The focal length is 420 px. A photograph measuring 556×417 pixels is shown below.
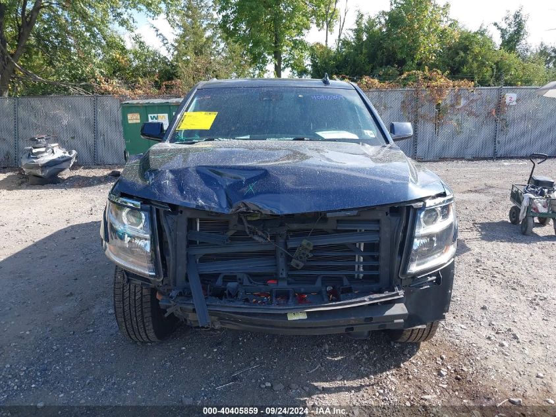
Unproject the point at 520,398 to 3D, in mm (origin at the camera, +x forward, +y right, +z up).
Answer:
(2647, 1511, -1185)

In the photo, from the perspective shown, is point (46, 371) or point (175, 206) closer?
point (175, 206)

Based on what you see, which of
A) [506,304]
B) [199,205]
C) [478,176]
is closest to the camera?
[199,205]

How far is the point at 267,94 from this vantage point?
13.1 ft

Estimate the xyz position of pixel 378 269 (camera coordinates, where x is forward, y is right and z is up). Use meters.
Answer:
(2.53, 0.60, -0.37)

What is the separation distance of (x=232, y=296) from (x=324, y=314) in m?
0.55

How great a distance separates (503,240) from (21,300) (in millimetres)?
5894

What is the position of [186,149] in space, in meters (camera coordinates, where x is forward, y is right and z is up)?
(3.02, -0.65, 0.42)

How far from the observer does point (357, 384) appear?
2.79 meters

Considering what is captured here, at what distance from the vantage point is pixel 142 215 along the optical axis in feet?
8.00

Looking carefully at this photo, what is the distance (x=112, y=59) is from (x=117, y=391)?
18.7 m

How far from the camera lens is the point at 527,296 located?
4080mm

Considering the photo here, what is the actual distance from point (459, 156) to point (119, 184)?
1370cm

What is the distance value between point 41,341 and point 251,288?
6.56 feet

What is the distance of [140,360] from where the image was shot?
3.09 meters

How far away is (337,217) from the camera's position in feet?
8.01

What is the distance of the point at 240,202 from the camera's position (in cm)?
226

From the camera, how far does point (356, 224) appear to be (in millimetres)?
2494

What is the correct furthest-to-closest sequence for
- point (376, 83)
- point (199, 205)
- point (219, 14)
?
point (219, 14), point (376, 83), point (199, 205)

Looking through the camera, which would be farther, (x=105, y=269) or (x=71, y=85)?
(x=71, y=85)

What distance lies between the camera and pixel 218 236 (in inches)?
98.7

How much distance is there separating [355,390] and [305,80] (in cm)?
294
